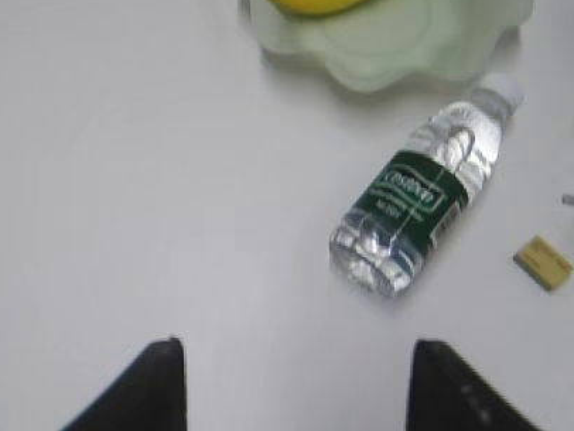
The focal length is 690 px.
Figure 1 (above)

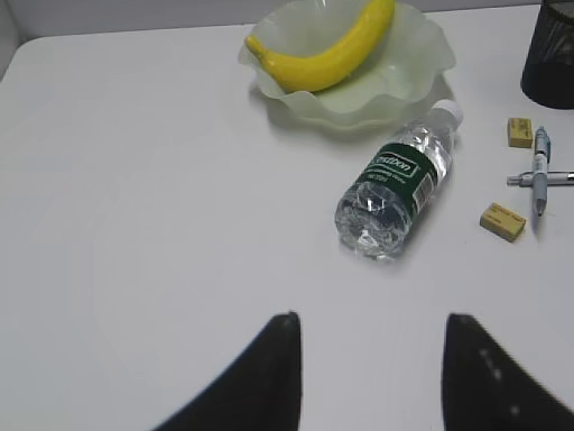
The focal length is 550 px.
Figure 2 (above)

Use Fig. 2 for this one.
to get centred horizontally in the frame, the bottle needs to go left.
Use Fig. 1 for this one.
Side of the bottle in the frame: right.
